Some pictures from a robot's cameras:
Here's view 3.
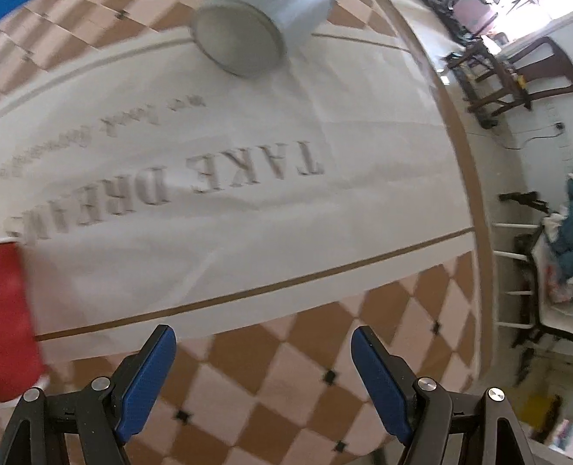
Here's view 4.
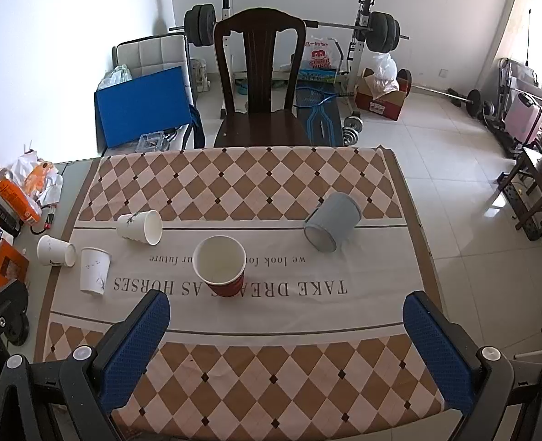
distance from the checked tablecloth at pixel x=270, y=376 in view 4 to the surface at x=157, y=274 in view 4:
0.299 meters
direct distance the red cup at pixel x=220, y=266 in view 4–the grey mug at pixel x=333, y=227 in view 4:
0.217 meters
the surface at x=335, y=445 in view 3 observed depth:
0.183 meters
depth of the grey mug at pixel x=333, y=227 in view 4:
0.517 meters
